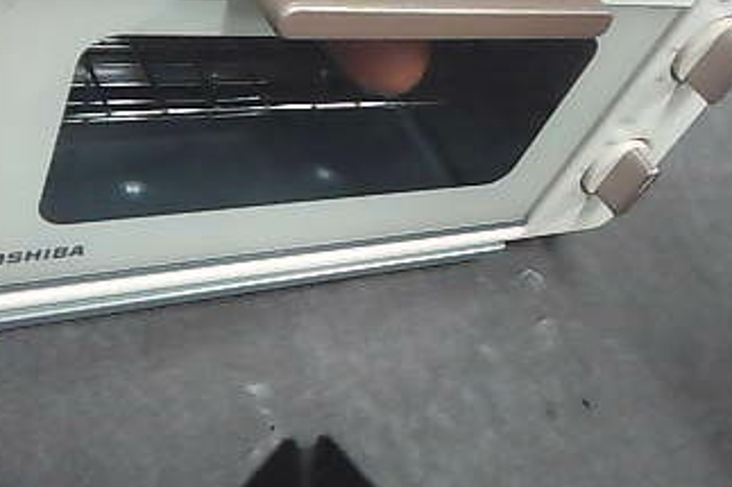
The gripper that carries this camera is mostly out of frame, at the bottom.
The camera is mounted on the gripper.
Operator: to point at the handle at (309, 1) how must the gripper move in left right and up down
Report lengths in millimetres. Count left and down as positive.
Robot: [1, -27]
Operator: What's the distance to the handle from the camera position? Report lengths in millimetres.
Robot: 291
